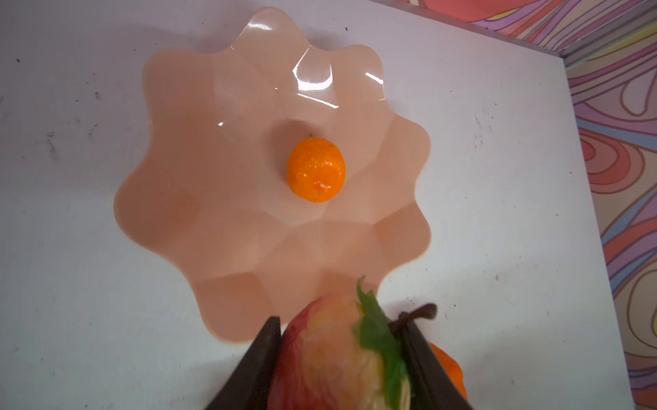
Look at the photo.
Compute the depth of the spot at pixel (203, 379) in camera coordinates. About 198 mm.
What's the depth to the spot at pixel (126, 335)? About 184 mm.
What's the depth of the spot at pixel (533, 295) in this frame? About 366 mm.
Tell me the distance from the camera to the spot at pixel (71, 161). About 185 mm.
